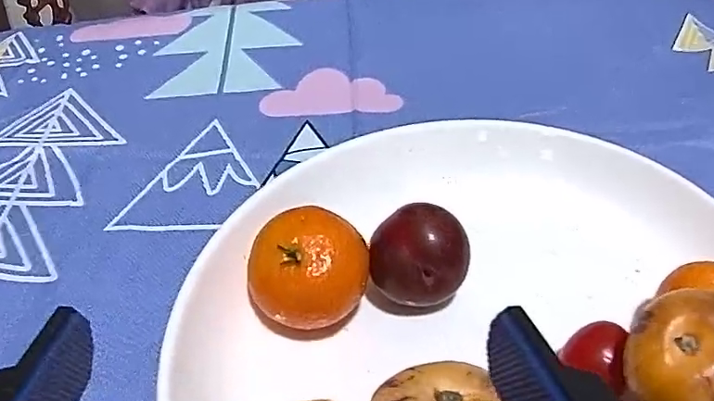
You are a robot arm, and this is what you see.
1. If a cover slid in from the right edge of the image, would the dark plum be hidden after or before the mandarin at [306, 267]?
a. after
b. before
b. before
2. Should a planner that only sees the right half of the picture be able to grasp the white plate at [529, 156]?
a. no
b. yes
b. yes
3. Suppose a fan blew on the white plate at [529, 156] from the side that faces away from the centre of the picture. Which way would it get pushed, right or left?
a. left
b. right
a. left
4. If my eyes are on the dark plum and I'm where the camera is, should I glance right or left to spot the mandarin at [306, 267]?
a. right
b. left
b. left
